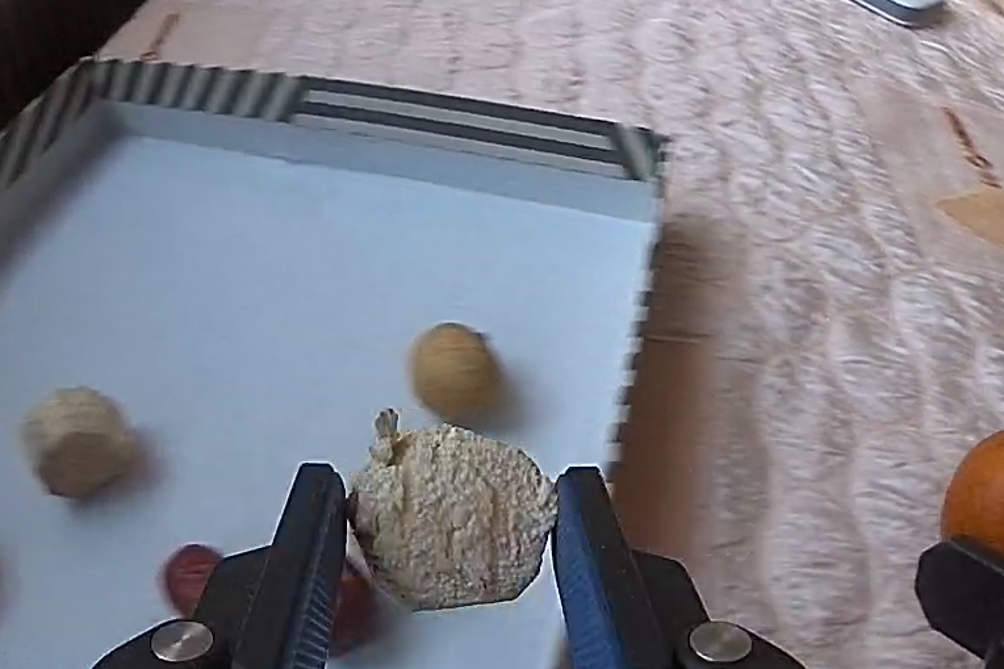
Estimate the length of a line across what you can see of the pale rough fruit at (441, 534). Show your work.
True size ≈ 2.8 cm
Opposite edges: (418, 609), (475, 433)
Apparent size = √((475 - 418)² + (609 - 433)²) = 185 px
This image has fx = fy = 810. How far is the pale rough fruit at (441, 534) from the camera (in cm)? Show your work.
Distance from the camera = focal length × true size / apparent size = 810 × 2.8 / 185 = 12.3 cm
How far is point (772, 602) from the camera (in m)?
0.174
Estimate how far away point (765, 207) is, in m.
0.274
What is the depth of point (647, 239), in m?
0.259
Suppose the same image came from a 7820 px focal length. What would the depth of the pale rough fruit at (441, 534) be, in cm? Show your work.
Distance from the camera = focal length × true size / apparent size = 7820 × 2.8 / 185 = 118.4 cm
